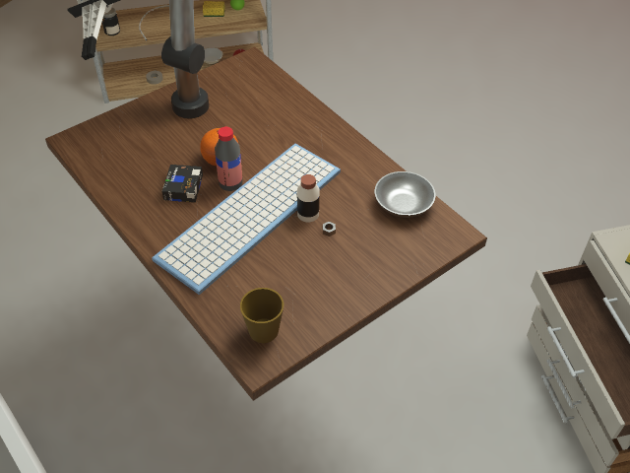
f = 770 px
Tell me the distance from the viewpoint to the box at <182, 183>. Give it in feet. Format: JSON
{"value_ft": 5.3}
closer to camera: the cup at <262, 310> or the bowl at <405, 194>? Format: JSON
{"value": "cup"}
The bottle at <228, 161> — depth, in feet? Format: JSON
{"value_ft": 5.2}
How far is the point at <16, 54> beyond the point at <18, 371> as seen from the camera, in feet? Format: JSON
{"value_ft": 3.5}
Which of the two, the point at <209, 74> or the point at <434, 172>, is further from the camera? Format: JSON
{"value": "point at <434, 172>"}
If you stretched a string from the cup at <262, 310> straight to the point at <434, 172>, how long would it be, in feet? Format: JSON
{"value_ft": 5.6}
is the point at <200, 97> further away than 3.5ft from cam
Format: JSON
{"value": true}
